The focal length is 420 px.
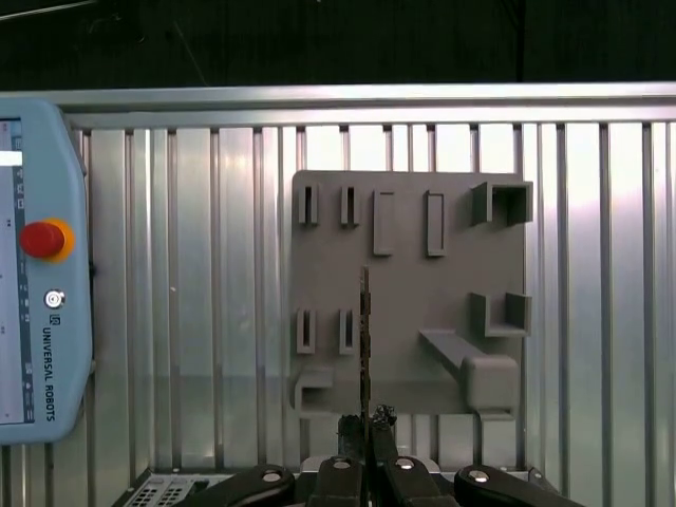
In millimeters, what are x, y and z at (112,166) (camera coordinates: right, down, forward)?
(-205, -85, 380)

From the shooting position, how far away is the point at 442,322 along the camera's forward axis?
372 mm

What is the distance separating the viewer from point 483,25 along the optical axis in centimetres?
115.9

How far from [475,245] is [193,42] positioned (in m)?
1.130

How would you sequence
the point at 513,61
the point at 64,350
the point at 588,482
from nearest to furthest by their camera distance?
the point at 64,350 → the point at 588,482 → the point at 513,61

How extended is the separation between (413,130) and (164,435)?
360 mm

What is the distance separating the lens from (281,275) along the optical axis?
379 mm

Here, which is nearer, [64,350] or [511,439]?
[64,350]

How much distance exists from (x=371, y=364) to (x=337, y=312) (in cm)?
5.7

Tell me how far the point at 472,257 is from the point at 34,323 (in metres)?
0.380

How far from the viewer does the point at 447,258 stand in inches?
14.65

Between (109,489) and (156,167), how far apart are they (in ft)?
0.981

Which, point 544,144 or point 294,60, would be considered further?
point 294,60

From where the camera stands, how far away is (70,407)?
0.350 metres

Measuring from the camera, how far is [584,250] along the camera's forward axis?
378 mm

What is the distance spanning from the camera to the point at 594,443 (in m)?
0.377

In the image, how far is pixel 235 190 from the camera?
1.249 ft

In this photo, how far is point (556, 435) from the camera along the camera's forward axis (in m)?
0.377

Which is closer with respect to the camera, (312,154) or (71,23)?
(312,154)

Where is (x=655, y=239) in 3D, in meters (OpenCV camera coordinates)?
(0.291, -0.018, 0.378)

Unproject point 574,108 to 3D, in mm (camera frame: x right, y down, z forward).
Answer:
(217, -138, 378)

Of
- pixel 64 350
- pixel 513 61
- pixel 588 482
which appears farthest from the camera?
pixel 513 61

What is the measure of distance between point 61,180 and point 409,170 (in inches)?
11.73
